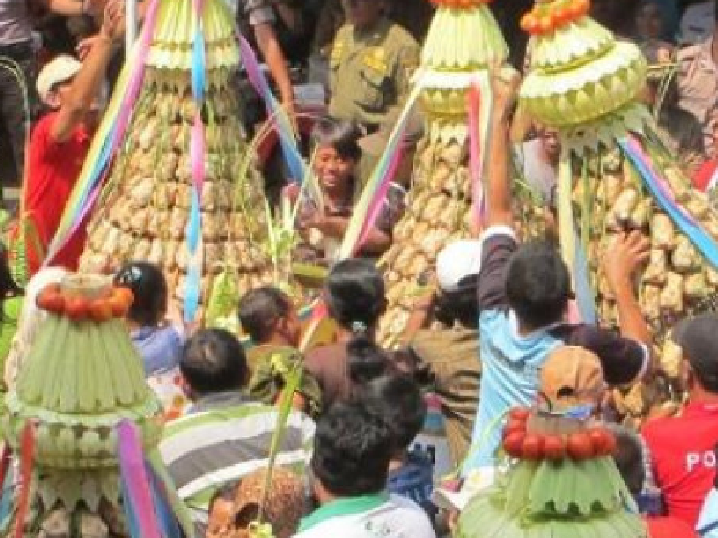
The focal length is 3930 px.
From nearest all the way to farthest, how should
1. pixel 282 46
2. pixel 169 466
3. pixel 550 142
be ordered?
1. pixel 169 466
2. pixel 550 142
3. pixel 282 46

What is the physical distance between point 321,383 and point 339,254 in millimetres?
1812

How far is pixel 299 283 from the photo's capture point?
12574 mm

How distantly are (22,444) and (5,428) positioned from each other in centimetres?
14

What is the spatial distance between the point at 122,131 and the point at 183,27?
46cm

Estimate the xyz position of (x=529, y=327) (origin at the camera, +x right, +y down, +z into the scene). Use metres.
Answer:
(0.43, 0.15, 9.96)

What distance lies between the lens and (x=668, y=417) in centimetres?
1018

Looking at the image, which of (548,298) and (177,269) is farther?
(177,269)

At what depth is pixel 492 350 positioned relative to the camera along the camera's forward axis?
1016 cm

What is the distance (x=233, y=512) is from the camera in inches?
367

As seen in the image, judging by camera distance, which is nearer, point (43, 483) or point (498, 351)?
point (43, 483)

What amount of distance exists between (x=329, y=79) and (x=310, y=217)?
597 cm

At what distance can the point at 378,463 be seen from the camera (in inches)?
340

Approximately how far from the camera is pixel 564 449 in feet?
21.5

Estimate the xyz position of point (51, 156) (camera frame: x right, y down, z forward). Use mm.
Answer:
(-1126, -412, 14395)

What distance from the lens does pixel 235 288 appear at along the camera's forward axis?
1198cm

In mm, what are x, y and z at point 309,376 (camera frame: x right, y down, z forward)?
(-134, 290, 10591)

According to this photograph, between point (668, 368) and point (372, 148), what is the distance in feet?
12.7

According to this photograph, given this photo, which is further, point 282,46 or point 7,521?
point 282,46

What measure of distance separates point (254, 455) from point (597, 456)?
334 cm

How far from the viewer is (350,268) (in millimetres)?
10828

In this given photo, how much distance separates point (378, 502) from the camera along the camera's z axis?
28.4 ft

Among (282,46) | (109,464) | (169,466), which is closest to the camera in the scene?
(109,464)
